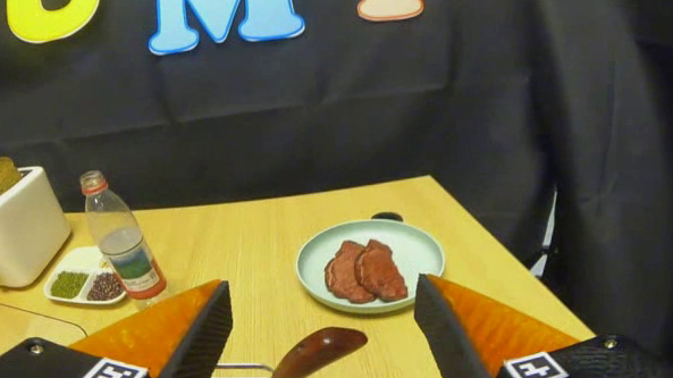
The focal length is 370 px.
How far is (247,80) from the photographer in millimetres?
728

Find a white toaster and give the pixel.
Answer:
(9, 238)

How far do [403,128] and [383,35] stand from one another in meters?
0.24

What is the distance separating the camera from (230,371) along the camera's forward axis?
32.9 centimetres

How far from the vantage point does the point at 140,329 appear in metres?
0.10

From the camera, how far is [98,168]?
29.60 inches

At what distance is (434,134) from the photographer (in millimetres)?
833

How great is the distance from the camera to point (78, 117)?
0.69m

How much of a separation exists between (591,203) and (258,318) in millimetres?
764

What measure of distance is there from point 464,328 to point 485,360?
0.065 feet

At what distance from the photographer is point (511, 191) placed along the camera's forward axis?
35.36 inches

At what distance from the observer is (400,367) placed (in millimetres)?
338

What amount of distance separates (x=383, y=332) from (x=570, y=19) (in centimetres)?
79.7

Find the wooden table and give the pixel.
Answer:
(271, 238)

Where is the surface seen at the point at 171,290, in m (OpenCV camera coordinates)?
(-0.231, 0.174, 0.473)

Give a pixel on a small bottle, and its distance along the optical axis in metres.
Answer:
(124, 251), 0.375 metres

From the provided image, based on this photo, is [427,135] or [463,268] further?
[427,135]

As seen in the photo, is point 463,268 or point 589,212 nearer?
point 463,268

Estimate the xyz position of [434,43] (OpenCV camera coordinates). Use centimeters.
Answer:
(22.8, -36.6, 74.8)
